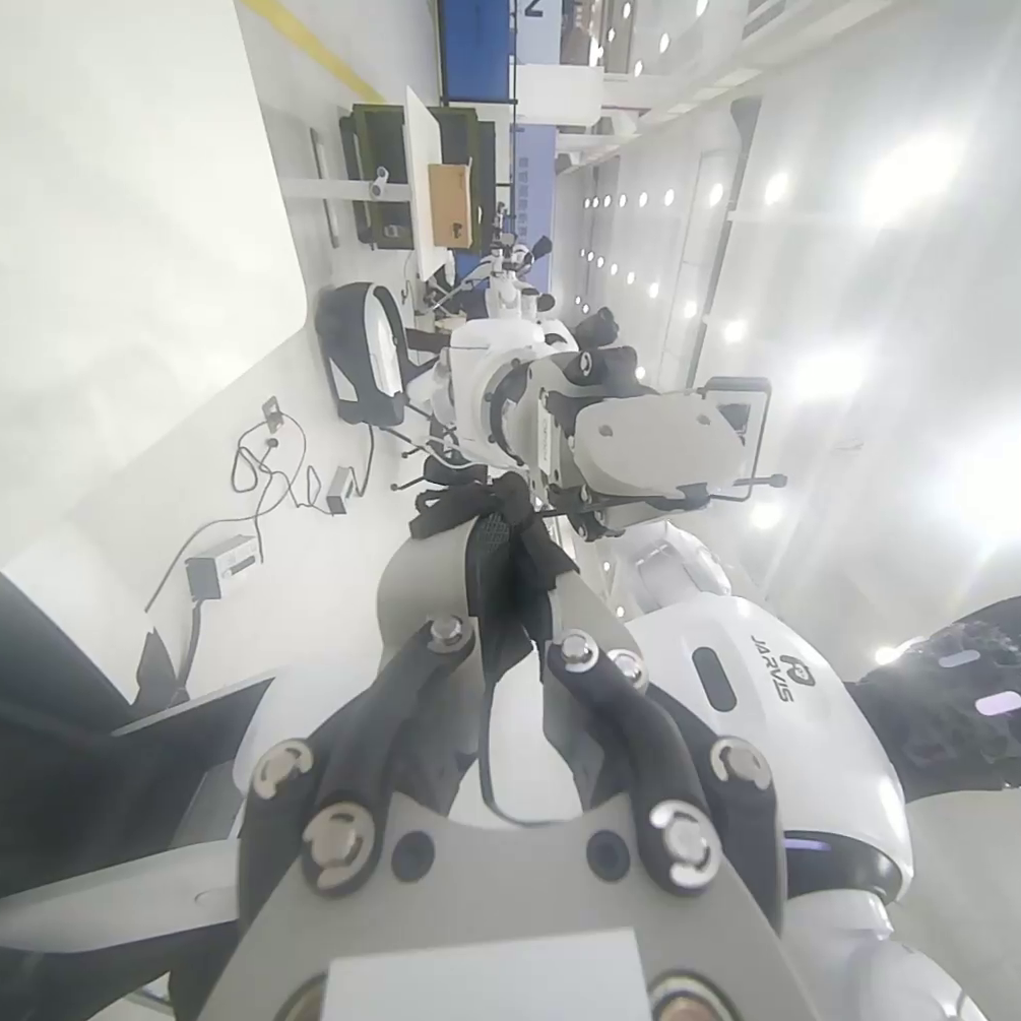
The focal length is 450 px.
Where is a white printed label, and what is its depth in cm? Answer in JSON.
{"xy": [563, 1004], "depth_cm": 4.6}
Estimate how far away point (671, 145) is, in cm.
590.9
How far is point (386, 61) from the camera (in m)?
3.44
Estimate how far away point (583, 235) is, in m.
6.51
